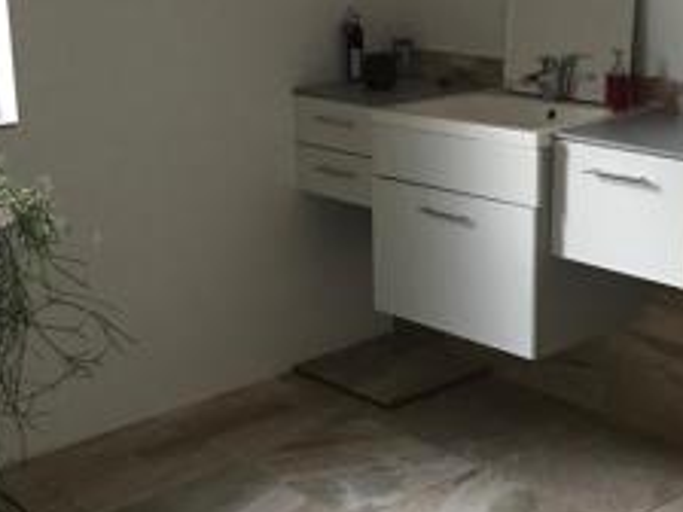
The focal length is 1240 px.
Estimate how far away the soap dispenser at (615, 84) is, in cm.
319.3
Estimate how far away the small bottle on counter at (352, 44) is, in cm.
367.0
